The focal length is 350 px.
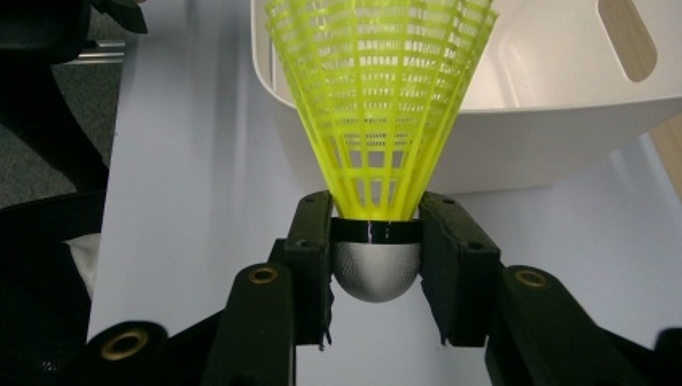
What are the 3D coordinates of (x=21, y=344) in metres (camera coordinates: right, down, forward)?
(-0.261, 0.124, 0.286)

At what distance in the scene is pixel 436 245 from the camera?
84mm

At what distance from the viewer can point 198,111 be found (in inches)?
12.88

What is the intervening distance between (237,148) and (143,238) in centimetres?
10.8

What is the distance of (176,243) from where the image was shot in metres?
0.284

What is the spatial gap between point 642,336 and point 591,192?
0.122 meters

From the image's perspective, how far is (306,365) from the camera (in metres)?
0.255

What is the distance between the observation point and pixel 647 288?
0.939 feet

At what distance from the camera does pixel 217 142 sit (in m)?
0.317

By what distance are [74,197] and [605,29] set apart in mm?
616

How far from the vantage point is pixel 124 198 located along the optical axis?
296 millimetres

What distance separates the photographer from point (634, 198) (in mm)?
314

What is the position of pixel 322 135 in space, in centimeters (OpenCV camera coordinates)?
(-0.4, -1.4, 8.5)

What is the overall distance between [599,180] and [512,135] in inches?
7.47

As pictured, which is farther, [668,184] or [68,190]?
[68,190]

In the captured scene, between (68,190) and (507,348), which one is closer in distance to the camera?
(507,348)

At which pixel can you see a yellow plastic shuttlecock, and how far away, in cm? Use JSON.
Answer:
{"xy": [378, 103], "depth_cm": 7.7}

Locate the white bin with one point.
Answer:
[563,103]

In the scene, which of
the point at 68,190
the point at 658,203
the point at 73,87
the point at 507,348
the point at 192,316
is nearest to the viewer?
the point at 507,348
